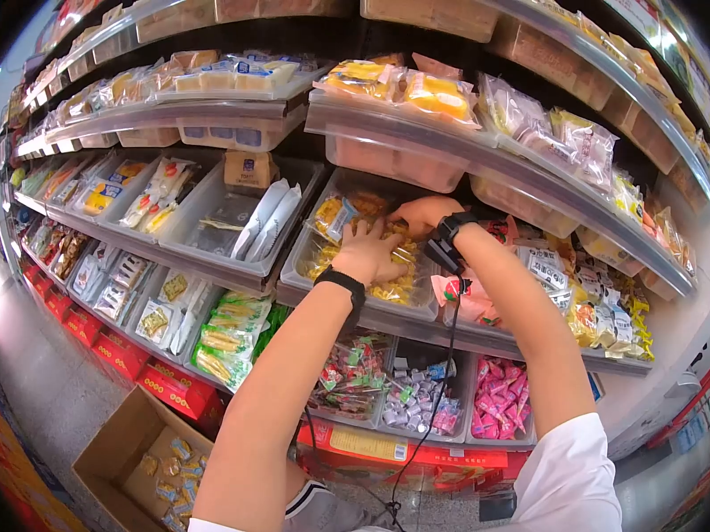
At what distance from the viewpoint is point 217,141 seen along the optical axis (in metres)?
0.375

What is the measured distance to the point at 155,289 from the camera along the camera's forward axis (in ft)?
2.303

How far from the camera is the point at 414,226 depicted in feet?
1.489

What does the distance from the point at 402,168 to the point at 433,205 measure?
7.7cm

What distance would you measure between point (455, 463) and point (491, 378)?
0.881 feet

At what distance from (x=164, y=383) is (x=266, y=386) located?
80.1cm

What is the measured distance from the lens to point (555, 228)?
1.189 feet

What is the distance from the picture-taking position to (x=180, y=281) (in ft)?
2.403

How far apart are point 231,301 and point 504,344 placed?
26.55 inches

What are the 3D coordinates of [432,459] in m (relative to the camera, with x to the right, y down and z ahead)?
(0.217, 0.541, 0.601)

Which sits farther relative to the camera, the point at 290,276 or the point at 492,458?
the point at 492,458

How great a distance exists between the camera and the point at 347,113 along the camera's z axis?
0.308 m

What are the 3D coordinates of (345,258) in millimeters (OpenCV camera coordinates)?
(-13, -10, 357)

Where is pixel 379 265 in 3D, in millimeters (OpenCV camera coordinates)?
(35, -1, 393)

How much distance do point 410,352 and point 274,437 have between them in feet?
2.087

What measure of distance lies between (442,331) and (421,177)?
0.762 ft

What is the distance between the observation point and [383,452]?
0.568 meters

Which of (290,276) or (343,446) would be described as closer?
(290,276)

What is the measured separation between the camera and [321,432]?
59.3cm

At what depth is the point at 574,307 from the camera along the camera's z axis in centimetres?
37.7
